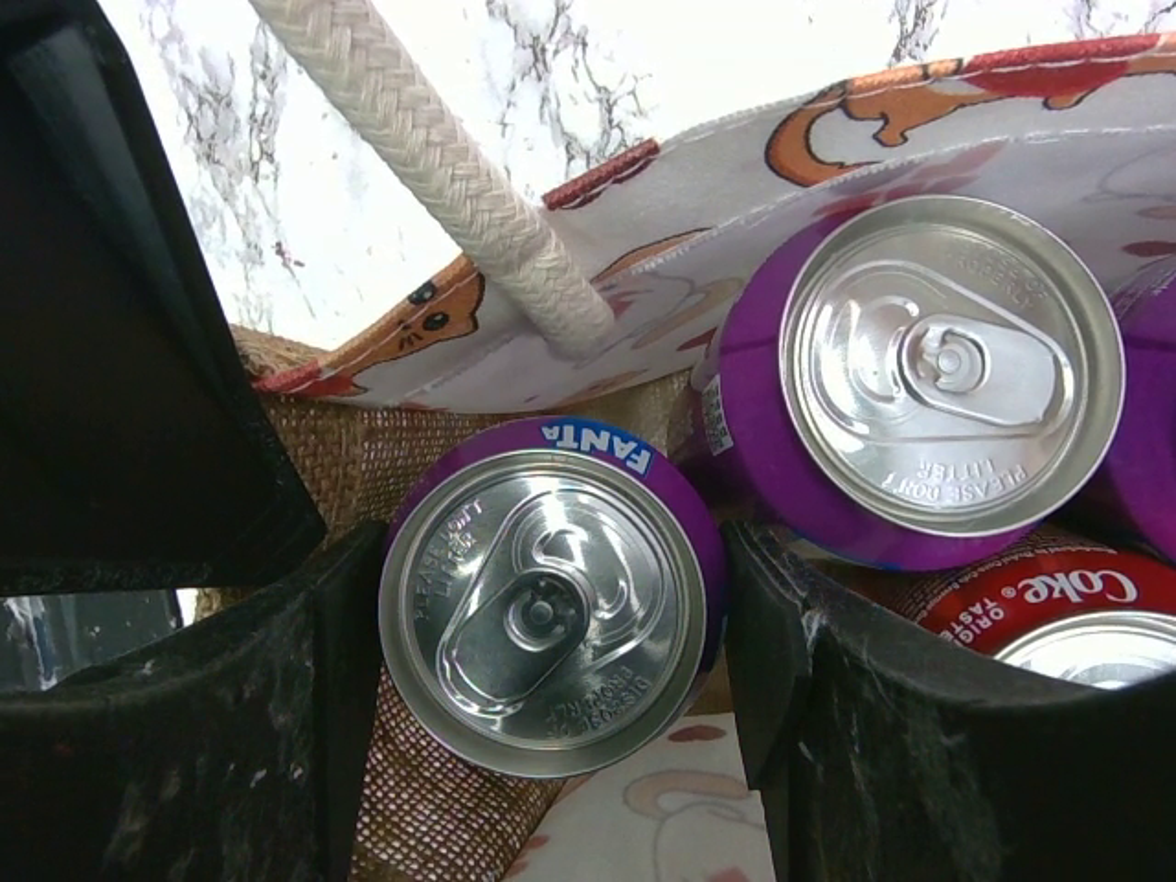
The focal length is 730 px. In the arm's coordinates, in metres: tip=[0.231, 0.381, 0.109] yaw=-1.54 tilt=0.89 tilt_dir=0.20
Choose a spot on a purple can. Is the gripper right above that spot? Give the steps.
Purple can: at (554, 587)
Spot straight below the gripper: (558, 533)
Offset right in the image ≈ 0.007 m
Offset up in the image ≈ -0.004 m
Image right, in the arm's axes = (cos(yaw), sin(yaw)) = (cos(-1.54), sin(-1.54)) = (0.031, -1.000)
Image up, in the arm's axes = (-sin(yaw), cos(yaw)) = (1.000, 0.031)
Move = offset right * image right + offset up * image up = 0.007 * (0.031, -1.000) + (-0.004) * (1.000, 0.031) = (-0.004, -0.007) m
Target = tip + move = (0.231, 0.381) + (-0.004, -0.007) = (0.227, 0.374) m
Length of the move = sqrt((-0.004)^2 + (-0.007)^2) = 0.008 m
Lined up (within 0.02 m)? 0.008 < 0.02, so yes
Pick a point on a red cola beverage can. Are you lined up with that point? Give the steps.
Red cola beverage can: at (1068, 607)
Spot straight below the gripper: (558, 533)
Offset right in the image ≈ 0.087 m
Offset up in the image ≈ -0.008 m
Image right, in the arm's axes = (cos(yaw), sin(yaw)) = (cos(-1.54), sin(-1.54)) = (0.031, -1.000)
Image up, in the arm's axes = (-sin(yaw), cos(yaw)) = (1.000, 0.031)
Move = offset right * image right + offset up * image up = 0.087 * (0.031, -1.000) + (-0.008) * (1.000, 0.031) = (-0.005, -0.087) m
Target = tip + move = (0.231, 0.381) + (-0.005, -0.087) = (0.226, 0.294) m
Length of the move = sqrt((-0.005)^2 + (-0.087)^2) = 0.087 m
Lined up (within 0.02 m)? 0.087 >= 0.02, so no
